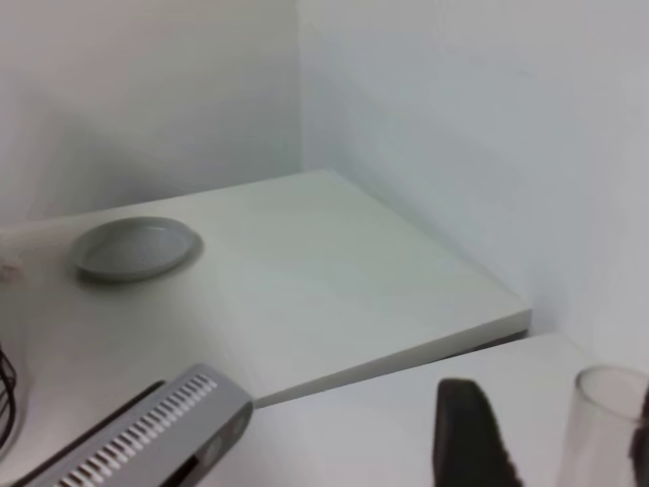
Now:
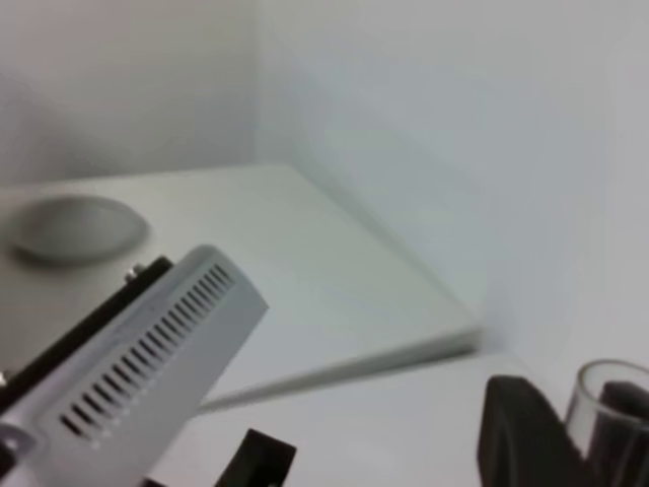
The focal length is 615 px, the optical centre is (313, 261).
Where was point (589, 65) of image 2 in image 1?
out of view
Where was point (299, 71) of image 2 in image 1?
[372, 71]
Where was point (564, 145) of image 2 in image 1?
out of view
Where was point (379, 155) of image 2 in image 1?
[459, 143]
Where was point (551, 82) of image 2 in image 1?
[629, 48]
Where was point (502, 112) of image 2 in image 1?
[582, 84]
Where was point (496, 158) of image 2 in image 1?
[580, 132]
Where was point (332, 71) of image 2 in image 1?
[404, 66]
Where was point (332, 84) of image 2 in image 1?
[405, 79]
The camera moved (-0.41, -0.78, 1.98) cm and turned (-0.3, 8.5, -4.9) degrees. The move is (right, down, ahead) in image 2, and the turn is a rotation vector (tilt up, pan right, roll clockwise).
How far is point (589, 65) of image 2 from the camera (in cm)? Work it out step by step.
In image 1: out of view, so can't triangulate
Depth ≈ 49.2 cm
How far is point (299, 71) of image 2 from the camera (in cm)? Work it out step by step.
In image 1: (372, 71)
Lens distortion: small
Without the rotation = (372, 71) rotated by (0.3, -8.5, 4.9) degrees = (297, 70)
Shift in x = 297 - 299 = -2 px, too small to triangulate
Depth ≈ 89.4 cm
